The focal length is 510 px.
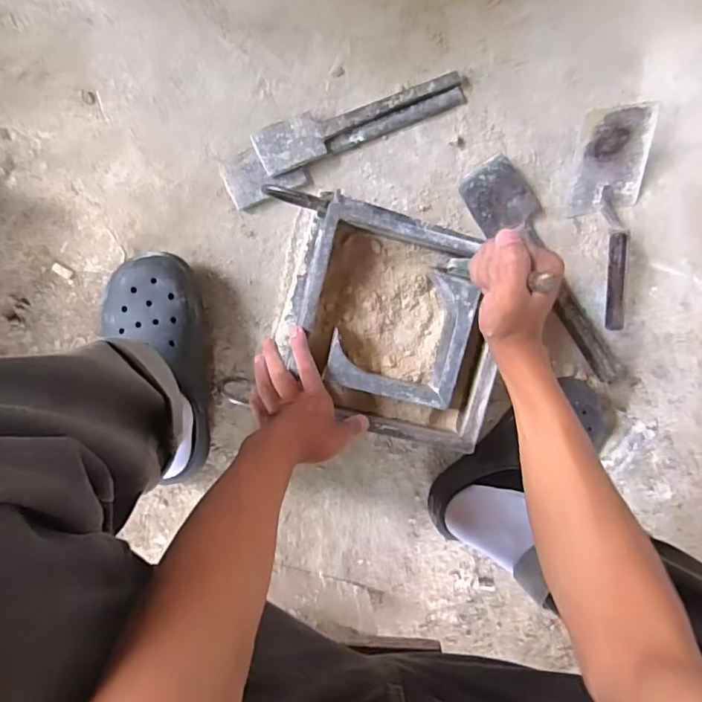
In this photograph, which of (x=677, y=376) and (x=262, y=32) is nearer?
(x=262, y=32)

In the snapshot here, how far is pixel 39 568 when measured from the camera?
7.95 inches

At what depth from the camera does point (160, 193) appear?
63.3cm

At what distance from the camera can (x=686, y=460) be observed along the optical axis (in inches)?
30.19

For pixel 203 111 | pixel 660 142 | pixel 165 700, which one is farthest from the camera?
pixel 660 142

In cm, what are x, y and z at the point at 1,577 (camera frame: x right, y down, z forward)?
(-12.4, 8.1, 18.2)

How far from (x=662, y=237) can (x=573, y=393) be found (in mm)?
265

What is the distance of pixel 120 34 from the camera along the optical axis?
2.037 feet

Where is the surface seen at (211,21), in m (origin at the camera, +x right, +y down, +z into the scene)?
(-0.172, -0.406, 0.632)

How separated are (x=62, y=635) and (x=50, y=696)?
0.83 inches

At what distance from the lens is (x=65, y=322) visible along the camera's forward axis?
2.078 ft

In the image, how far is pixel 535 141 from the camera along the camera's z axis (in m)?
0.692

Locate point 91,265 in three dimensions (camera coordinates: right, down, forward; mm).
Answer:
(-319, -106, 630)

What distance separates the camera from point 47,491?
208 millimetres

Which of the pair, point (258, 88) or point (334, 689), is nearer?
point (334, 689)

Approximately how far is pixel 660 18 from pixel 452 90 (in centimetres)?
30.1

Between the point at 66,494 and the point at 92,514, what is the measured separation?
2.7 cm

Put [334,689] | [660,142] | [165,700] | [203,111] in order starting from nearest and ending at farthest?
[165,700] < [334,689] < [203,111] < [660,142]

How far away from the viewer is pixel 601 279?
0.709 meters

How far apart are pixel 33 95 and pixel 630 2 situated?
2.526 feet

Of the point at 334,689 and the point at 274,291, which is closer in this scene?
the point at 334,689

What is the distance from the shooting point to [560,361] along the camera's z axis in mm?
720

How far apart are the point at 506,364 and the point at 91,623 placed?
33.7 centimetres
